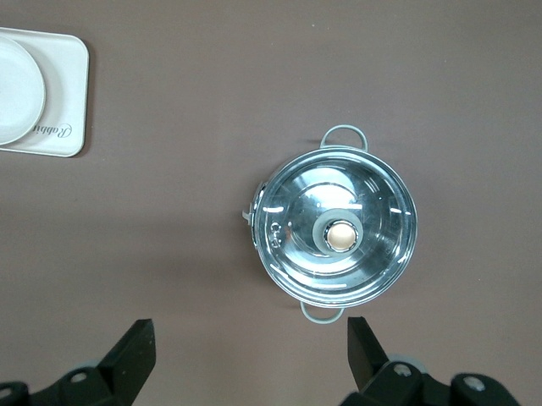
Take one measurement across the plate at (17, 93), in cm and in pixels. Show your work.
Physical span ≈ 16.0 cm
Opposite edges: (22, 47), (22, 136)
Apparent span = 136 - 47 = 89 px
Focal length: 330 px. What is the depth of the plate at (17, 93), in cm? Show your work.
Distance from the camera = focal length · physical span / apparent span = 330 · 16.0 / 89 = 59.3 cm
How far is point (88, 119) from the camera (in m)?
0.611
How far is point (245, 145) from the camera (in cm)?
60.7
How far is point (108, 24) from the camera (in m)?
0.596
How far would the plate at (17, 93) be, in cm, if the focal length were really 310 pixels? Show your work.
Distance from the camera = focal length · physical span / apparent span = 310 · 16.0 / 89 = 55.7 cm
